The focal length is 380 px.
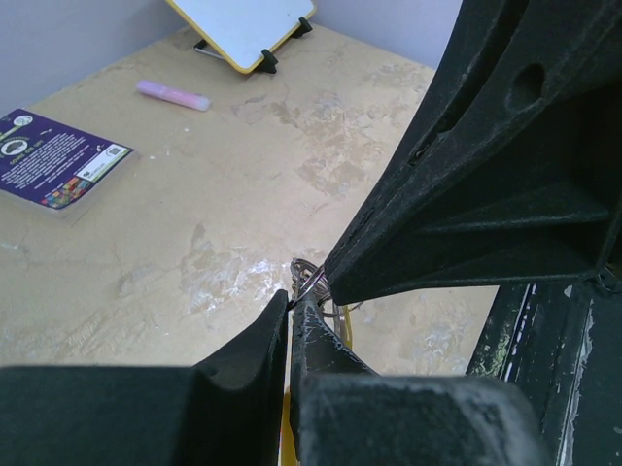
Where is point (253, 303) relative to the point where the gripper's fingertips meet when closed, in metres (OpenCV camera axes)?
(-0.059, 0.047, 0.255)

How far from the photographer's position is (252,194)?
49.3cm

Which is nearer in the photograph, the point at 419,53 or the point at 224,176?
the point at 224,176

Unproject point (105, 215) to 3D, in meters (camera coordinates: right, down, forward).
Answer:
(-0.256, -0.026, 0.456)

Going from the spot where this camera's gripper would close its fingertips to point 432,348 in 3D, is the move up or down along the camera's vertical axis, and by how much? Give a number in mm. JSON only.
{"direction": "down", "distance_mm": 90}

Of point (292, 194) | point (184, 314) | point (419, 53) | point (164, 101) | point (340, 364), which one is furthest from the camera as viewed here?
point (419, 53)

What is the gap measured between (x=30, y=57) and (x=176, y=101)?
0.21 metres

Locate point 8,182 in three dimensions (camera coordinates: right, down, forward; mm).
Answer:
(-368, -65, 447)

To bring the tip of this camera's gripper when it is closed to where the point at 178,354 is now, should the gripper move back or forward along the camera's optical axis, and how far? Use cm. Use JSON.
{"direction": "forward", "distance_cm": 21.7}

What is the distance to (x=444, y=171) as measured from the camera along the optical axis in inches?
3.64

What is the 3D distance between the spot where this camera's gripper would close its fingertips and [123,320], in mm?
304

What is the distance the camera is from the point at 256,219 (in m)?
0.47

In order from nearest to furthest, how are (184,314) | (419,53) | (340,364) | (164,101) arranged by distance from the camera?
(340,364)
(184,314)
(164,101)
(419,53)

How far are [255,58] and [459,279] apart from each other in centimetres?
61.5

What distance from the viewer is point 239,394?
44 millimetres

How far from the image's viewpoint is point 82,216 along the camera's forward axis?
45.2 centimetres

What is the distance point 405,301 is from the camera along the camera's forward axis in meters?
0.42

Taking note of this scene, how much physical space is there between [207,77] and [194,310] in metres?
0.43

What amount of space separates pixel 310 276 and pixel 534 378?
332mm

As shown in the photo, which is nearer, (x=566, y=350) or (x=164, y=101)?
(x=566, y=350)

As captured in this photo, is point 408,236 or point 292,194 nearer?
point 408,236

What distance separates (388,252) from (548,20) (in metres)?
0.07

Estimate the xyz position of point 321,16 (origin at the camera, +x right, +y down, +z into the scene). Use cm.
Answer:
(1.2, -48.1, 81.9)

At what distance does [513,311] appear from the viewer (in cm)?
42.4

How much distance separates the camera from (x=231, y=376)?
69 mm

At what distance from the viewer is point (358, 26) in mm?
790

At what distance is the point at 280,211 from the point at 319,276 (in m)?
0.33
